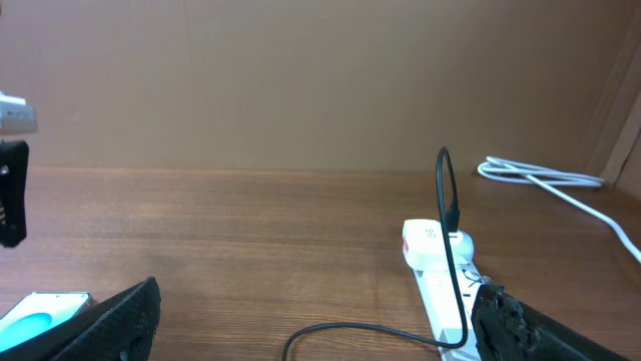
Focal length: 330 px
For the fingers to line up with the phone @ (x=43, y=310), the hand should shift 269 mm left.
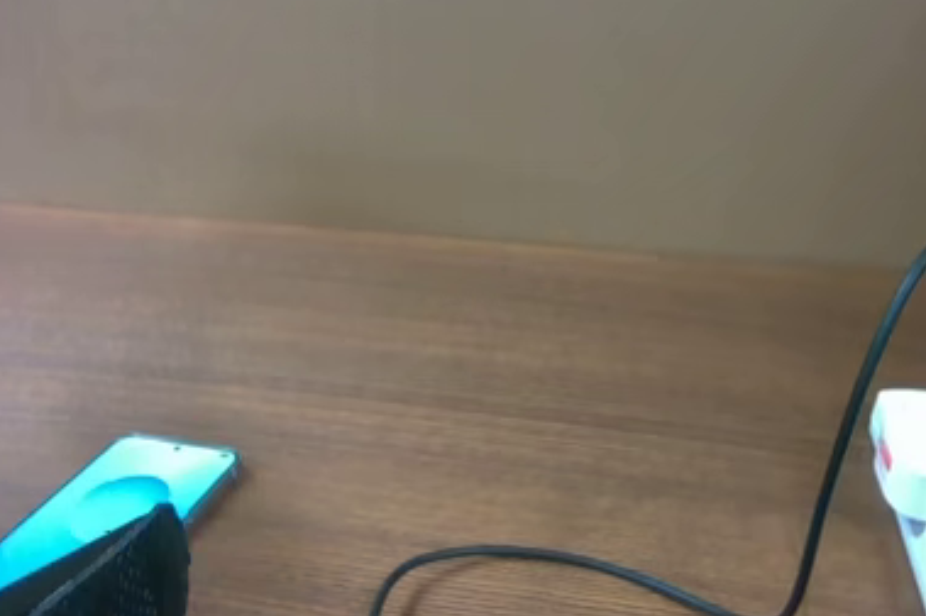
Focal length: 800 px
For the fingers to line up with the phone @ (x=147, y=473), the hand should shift 201 mm left.
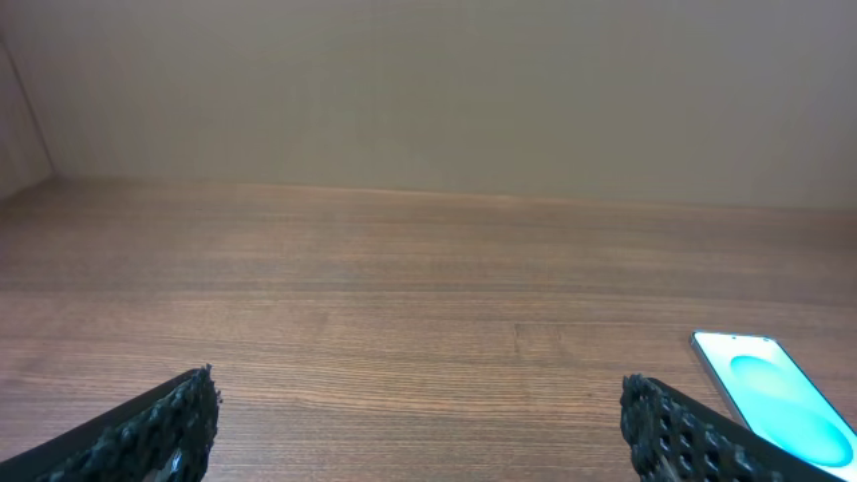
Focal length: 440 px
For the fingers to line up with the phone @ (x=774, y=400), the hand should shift 250 mm right.
